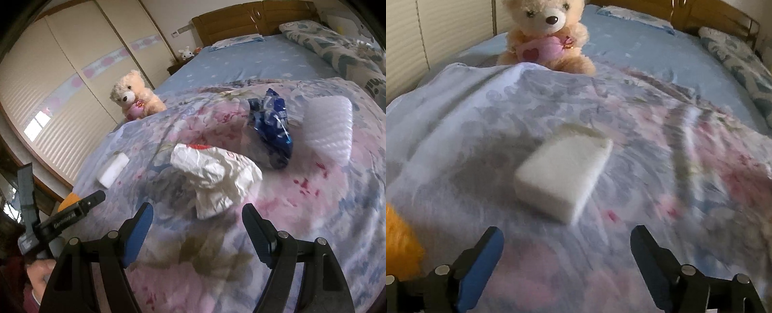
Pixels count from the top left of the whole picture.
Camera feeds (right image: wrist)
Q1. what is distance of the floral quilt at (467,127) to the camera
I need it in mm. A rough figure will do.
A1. 202 mm

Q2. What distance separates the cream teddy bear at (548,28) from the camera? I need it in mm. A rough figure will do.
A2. 286 mm

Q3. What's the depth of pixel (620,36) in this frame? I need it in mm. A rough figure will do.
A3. 889 mm

